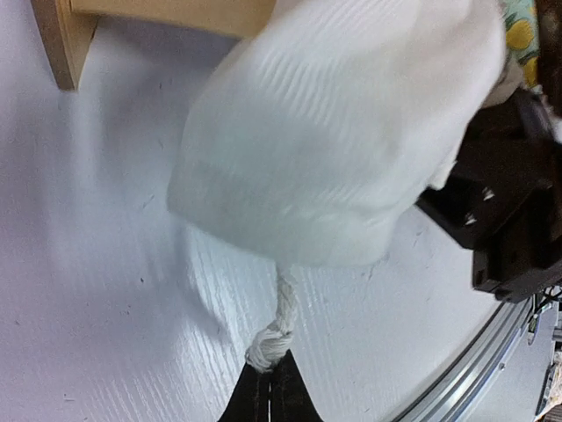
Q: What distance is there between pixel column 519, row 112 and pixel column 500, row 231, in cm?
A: Roughly 5.7 centimetres
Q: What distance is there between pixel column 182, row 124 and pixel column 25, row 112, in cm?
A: Roughly 8.3 centimetres
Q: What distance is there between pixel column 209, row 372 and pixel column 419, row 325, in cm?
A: Roughly 17.4 centimetres
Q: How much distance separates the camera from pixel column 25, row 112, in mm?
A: Roughly 105 millimetres
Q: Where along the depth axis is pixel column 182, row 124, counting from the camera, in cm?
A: Roughly 14.4 centimetres
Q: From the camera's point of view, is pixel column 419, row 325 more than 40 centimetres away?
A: No
